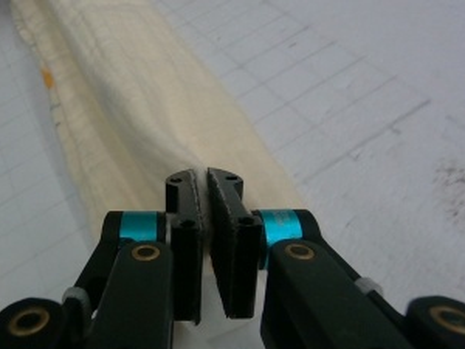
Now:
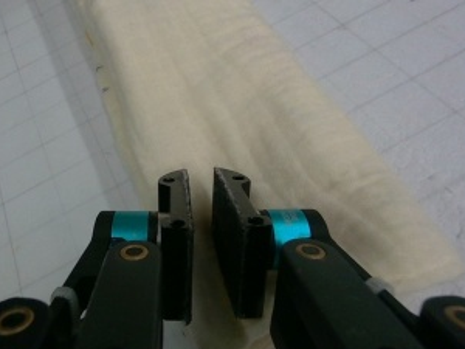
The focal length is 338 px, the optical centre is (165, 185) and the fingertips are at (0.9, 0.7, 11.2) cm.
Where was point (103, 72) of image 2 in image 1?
[59, 108]
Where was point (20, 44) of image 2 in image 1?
out of view
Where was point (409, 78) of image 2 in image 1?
[285, 103]
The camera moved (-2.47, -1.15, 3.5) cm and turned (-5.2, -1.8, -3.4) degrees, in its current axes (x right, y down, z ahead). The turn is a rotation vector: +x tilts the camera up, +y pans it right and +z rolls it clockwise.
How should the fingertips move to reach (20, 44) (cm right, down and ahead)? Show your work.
In image 1: out of view, so can't triangulate
Estimated depth ~ 19.4 cm
Right of the camera = (x - centre x) * depth / focal length = (20 - 165) * 19.4 / 338 = -8.3 cm
Down from the camera = (y - centre y) * depth / focal length = (44 - 185) * 19.4 / 338 = -8.1 cm
Offset = (right, down, depth) - fingertips = (-8.3, -8.1, 19.4) - (0.9, 0.7, 11.2) = (-9.2, -8.8, 8.2) cm
Would the fingertips close on that exact spot? no
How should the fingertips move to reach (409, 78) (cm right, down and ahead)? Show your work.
In image 1: (285, 103)
Lens distortion: small
Corrected for the turn = (285, 103) rotated by (5.2, 1.8, 3.4) degrees = (306, 76)
Parallax in x = 306 - 409 = -103 px
Pixels from centre = 306 - 165 = 141 px
Depth = (focal length * move right - pixels from centre * move ahead) / parallax = (338 * (-2.47) - 141 * 3.5) / (-103) = (-834.86 - 493.5) / (-103) = -1328.36 / (-103) = 12.9 cm
Right of the camera = (x - centre x) * depth / focal length = (409 - 165) * 12.9 / 338 = 9.3 cm
Down from the camera = (y - centre y) * depth / focal length = (78 - 185) * 12.9 / 338 = -4.1 cm
Offset = (right, down, depth) - fingertips = (9.3, -4.1, 12.9) - (0.9, 0.7, 11.2) = (8.4, -4.8, 1.7) cm
Would the fingertips close on that exact spot? no
